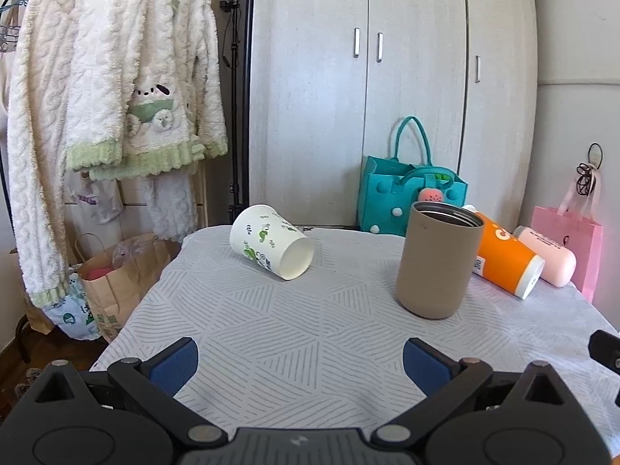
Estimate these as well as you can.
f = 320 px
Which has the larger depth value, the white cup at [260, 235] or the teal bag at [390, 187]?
It's the teal bag.
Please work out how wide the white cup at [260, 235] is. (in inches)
Around 2.3 in, I'd say.
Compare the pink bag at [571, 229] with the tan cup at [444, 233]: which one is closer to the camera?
The tan cup is closer to the camera.
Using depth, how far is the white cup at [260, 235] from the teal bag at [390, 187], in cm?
Roughly 55.6 cm in a straight line.
